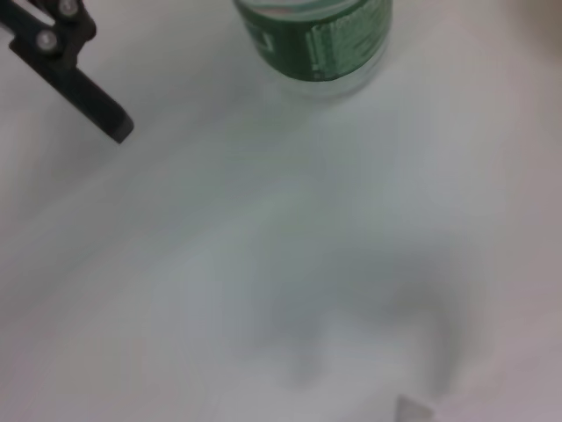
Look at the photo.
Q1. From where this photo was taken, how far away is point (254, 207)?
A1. 0.240 metres

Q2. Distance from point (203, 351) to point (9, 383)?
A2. 0.093 metres

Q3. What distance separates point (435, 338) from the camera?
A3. 0.223 metres

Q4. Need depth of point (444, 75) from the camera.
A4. 0.235 metres

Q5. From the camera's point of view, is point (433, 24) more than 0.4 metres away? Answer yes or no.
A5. No

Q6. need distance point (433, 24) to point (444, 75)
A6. 0.024 metres

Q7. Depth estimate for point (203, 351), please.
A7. 0.236 metres

